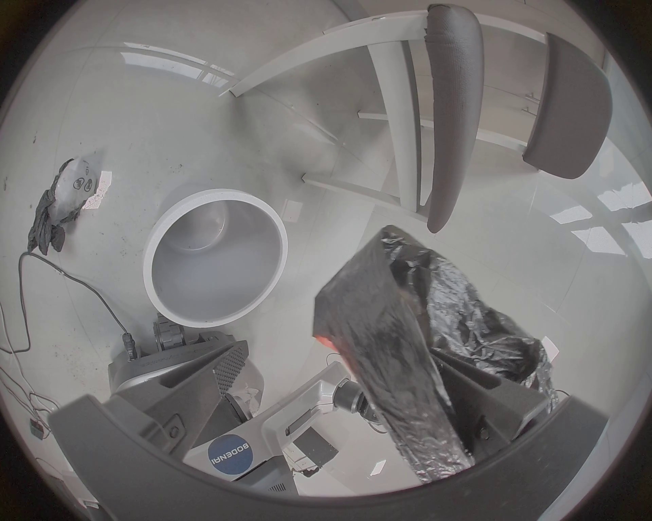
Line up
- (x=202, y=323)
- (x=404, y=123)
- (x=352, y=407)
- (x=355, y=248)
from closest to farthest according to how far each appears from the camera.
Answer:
(x=404, y=123) → (x=202, y=323) → (x=352, y=407) → (x=355, y=248)

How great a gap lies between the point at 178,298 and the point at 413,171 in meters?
0.440

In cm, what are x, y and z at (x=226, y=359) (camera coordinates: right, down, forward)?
(-4.7, 4.7, 7.0)

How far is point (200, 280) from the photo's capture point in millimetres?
330

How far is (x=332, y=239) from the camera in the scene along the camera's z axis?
869mm

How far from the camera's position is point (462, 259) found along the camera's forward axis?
2.458 ft

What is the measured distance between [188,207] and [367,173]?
33.06 inches

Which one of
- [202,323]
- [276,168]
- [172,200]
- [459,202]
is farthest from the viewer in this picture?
[459,202]

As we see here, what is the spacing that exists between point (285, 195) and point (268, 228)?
28.4cm

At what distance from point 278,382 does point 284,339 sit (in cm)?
57.3

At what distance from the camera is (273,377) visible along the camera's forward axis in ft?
3.658

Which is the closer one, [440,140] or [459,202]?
[440,140]

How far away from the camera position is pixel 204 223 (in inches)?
15.25

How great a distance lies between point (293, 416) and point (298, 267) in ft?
1.875

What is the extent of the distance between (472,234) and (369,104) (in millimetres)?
768

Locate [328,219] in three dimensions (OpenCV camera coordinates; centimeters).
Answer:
(1.4, -18.1, 77.3)

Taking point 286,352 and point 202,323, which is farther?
point 286,352

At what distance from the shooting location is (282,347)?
1028 mm

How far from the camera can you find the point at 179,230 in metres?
0.348

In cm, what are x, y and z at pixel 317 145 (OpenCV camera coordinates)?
(-2.8, -38.8, 52.5)

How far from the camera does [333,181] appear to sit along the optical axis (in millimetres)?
483

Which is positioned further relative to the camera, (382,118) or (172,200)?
(382,118)

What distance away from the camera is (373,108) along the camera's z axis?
0.597 m
